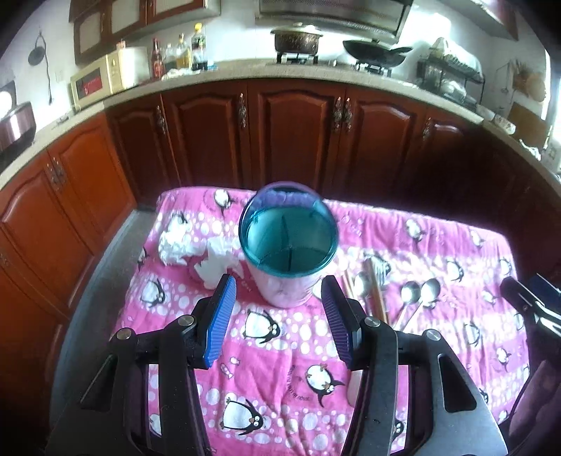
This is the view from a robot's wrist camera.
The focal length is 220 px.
Point (399, 120): less than 30 centimeters from camera? Return a boolean.
=> false
How far is point (449, 289) from where the picture was taken? Report lengths in centimetres.
=> Relative to the camera, point (449, 289) sits at a depth of 30.6 centimeters.
Point (248, 280) nearer to the lens than point (292, 72)? Return a boolean.
=> true
